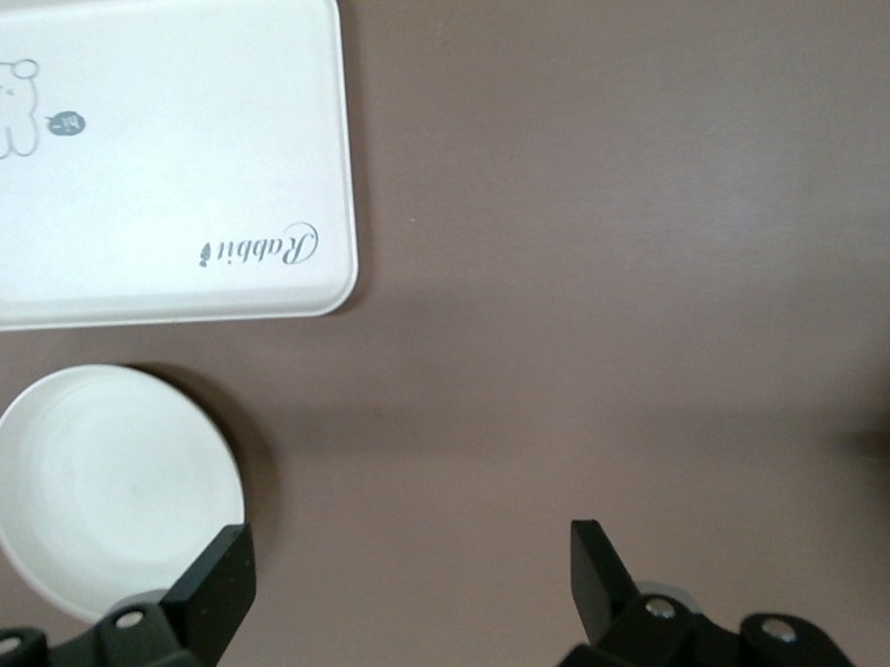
best vertical move in the frame to get away from the tray near (167, 153): down
With respect to the fingertips, the plate near (111, 487) shows up on the left side of the frame.
Toward the plate near (111, 487), the tray near (167, 153) needs a camera-frame move of 6.4 cm left, 23.9 cm down and 4.1 cm forward.
